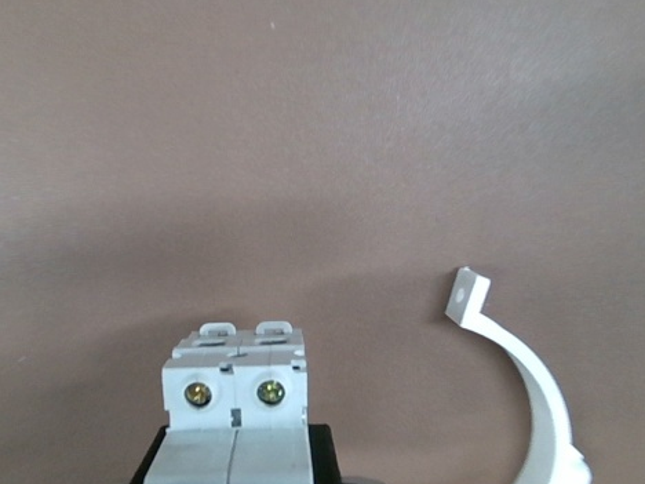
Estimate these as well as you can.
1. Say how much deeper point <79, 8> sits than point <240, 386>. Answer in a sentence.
It's 0.074 m farther away.
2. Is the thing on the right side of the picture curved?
Yes, it has a curved, hook-like shape.
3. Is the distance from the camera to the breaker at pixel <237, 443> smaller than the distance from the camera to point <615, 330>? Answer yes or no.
Yes
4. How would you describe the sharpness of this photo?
Slightly soft and grainy
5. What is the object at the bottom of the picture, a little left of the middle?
A two-pole circuit breaker
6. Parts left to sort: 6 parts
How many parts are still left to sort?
There are 6 parts left to sort.
